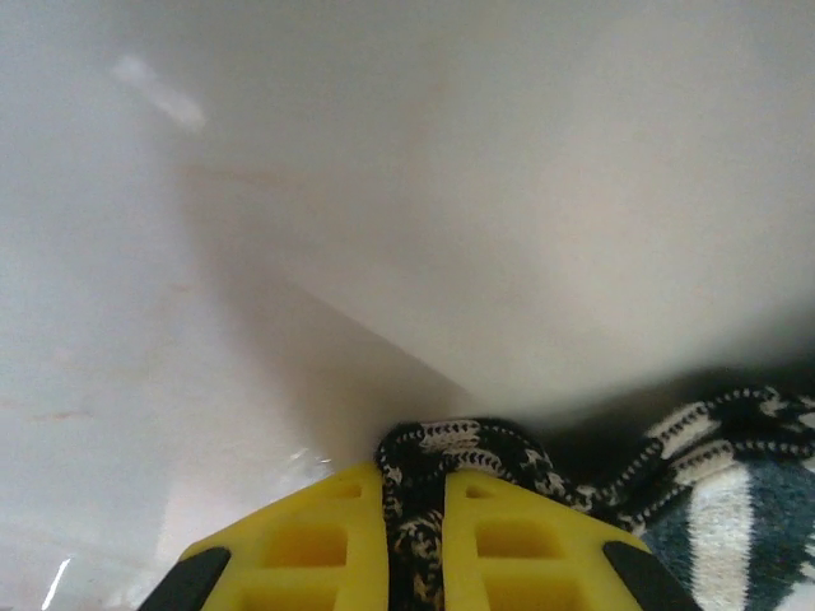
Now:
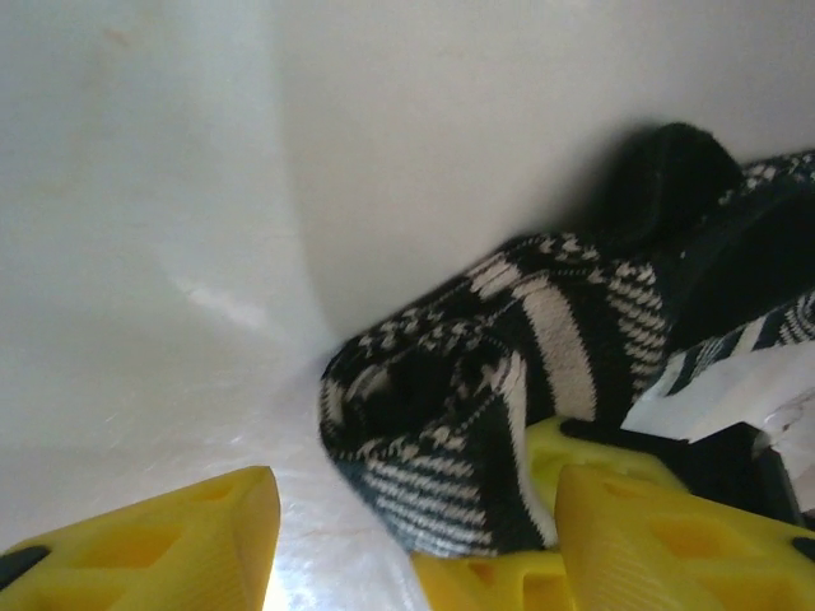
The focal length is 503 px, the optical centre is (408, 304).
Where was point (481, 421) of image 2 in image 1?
moved
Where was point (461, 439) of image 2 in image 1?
moved
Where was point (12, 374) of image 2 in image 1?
[103, 466]
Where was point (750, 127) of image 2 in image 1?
out of view
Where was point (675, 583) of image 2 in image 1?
on the gripper
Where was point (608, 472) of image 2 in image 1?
on the gripper
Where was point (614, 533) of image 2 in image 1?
on the gripper
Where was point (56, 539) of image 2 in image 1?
on the gripper
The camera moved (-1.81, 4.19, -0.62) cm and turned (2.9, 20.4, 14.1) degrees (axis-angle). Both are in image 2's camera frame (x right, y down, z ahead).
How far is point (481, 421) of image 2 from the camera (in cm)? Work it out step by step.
In image 1: it moved, so can't triangulate
Depth: about 9.0 cm
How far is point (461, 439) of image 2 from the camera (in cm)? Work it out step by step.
In image 1: it moved, so can't triangulate
Depth: about 8.8 cm
